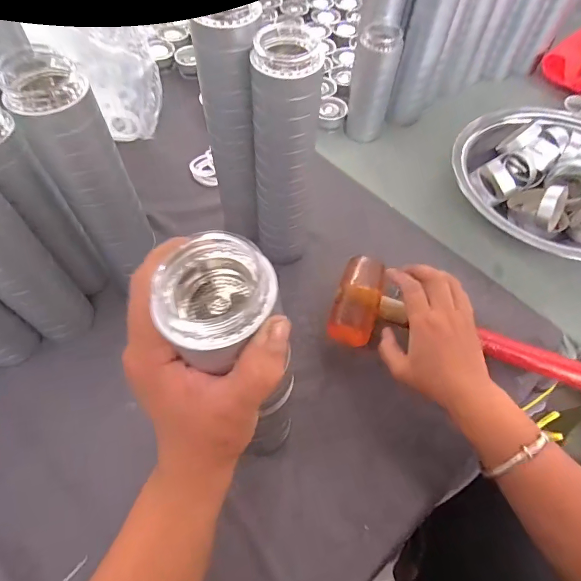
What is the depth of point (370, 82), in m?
0.619
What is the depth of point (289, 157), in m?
0.426
